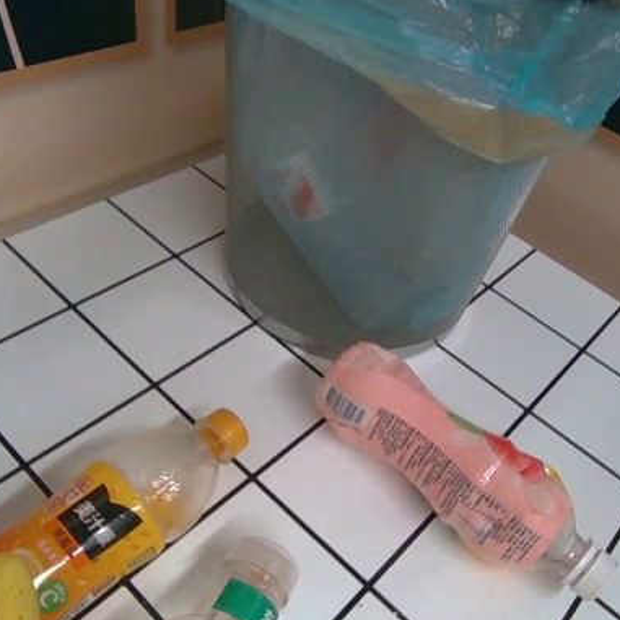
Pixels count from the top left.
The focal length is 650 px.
Find the green cap at column 246, row 607 in the image. Is the orange-capped juice bottle to the right or left of it?
A) right
B) left

B

Would the green cap at column 246, row 607 be too wide for fingers opened to 2 centimeters?
A) Yes
B) No

A

